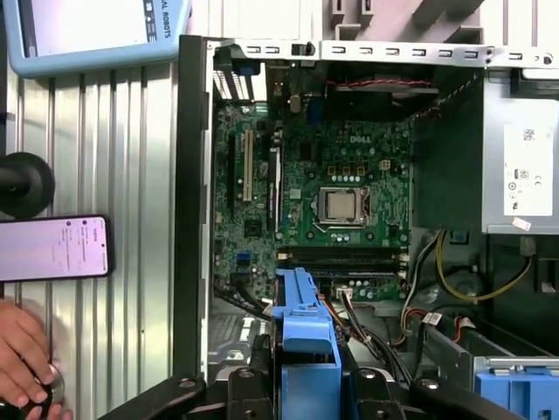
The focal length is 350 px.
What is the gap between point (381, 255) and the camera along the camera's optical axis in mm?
430

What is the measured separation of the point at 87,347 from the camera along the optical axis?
44.5 centimetres

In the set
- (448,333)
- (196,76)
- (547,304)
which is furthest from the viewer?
(448,333)

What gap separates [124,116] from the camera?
44.7 centimetres

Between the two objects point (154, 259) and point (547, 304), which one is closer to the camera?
point (547, 304)

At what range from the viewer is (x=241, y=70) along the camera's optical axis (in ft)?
1.001

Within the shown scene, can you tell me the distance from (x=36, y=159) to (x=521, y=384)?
1.894ft

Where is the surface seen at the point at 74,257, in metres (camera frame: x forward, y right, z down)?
(0.431, -0.256, 0.054)

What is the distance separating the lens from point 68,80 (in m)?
0.446

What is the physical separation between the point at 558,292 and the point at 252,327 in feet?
0.946

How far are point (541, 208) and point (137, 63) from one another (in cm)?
45.4

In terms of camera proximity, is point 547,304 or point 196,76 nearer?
point 196,76

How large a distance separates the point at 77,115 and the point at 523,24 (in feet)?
1.968

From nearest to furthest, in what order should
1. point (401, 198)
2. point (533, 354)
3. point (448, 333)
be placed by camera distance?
point (533, 354), point (448, 333), point (401, 198)

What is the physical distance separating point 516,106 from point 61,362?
584 mm

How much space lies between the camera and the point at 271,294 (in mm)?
430

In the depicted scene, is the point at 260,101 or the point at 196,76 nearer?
the point at 196,76

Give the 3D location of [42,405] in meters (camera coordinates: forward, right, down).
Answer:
(0.414, -0.286, 0.230)

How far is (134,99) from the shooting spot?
447 mm

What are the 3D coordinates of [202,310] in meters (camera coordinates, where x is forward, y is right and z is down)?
(0.279, -0.061, 0.077)

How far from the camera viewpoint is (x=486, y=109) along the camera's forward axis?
295mm

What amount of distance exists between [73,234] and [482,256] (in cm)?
52.3

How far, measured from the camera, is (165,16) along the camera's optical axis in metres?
0.406
